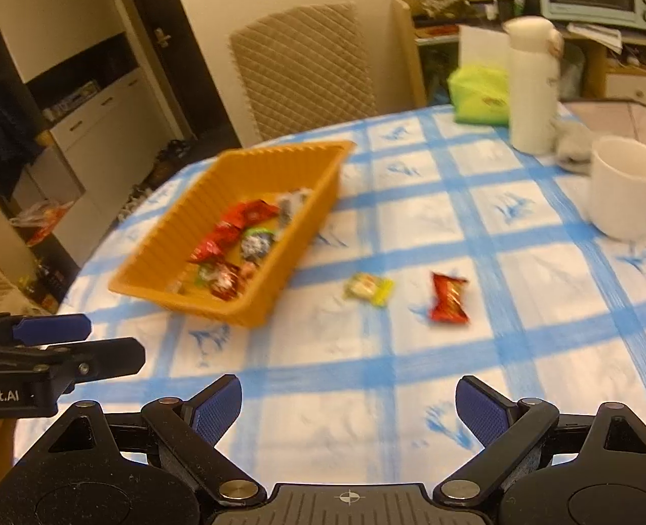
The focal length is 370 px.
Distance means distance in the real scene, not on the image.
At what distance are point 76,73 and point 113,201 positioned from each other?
1.05 m

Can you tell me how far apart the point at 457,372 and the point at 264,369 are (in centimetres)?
16.6

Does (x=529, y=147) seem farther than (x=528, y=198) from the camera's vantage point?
Yes

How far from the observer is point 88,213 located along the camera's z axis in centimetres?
209.0

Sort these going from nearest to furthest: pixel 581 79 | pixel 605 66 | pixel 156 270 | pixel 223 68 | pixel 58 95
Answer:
pixel 156 270, pixel 605 66, pixel 581 79, pixel 223 68, pixel 58 95

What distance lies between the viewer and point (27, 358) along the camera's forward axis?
121mm

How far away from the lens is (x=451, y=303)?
0.987ft

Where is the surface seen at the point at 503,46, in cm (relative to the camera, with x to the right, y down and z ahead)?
(25.8, -32.6, 44.7)

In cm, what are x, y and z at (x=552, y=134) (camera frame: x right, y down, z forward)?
(29.9, -17.6, 41.6)

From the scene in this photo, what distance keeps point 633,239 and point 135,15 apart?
348.7 cm

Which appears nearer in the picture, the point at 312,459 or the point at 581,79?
the point at 312,459

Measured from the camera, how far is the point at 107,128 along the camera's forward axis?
7.405 feet

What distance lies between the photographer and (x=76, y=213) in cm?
198.8

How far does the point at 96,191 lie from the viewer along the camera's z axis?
7.097 ft

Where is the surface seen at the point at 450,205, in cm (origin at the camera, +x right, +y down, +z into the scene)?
(14.5, -6.6, 41.2)

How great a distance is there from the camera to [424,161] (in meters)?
0.49

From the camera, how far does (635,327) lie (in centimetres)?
23.5

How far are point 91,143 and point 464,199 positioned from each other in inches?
99.62

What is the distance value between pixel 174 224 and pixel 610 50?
1.25 metres

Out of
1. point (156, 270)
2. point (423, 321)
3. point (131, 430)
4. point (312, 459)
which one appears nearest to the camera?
point (131, 430)

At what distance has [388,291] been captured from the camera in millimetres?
343

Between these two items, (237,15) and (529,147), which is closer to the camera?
(529,147)

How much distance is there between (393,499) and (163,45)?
3.48 m
